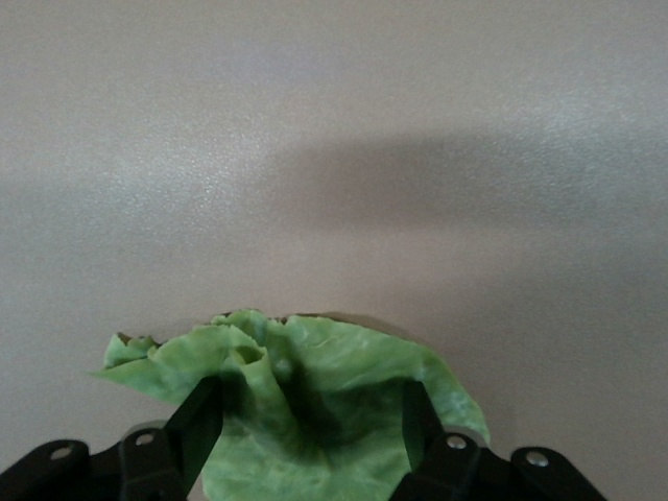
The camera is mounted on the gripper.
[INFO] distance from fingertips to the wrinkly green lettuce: 13 millimeters
